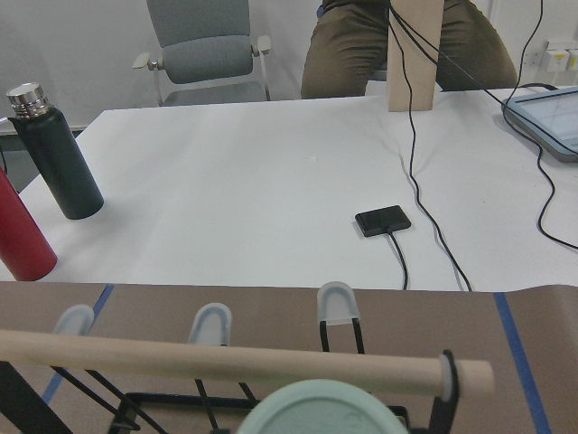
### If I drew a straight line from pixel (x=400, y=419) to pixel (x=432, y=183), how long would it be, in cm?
roughly 48.3 cm

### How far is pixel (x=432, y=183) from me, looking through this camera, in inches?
roughly 28.3 in

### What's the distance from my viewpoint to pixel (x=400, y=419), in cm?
roughly 31.6 cm

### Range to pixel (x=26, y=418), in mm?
roughly 234 mm

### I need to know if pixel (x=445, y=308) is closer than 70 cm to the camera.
yes

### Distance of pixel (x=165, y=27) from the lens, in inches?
roughly 74.9 in

